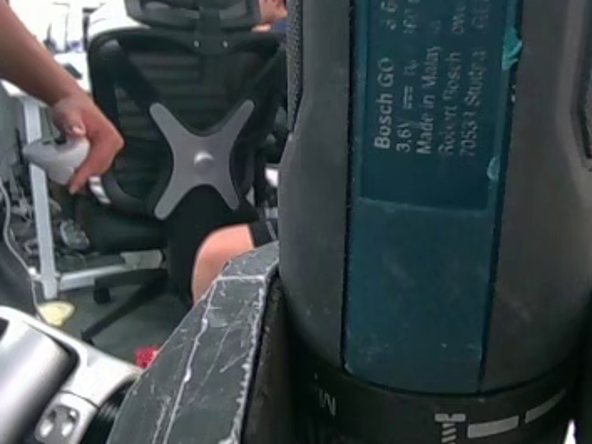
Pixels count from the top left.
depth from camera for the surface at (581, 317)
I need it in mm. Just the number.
74
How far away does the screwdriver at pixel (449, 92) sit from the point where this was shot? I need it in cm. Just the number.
6.0
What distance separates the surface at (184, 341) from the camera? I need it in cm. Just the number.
7.1
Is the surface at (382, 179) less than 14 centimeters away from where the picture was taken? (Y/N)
Y
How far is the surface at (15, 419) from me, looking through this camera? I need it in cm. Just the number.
30.0
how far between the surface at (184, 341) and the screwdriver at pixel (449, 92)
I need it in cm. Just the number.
3.7
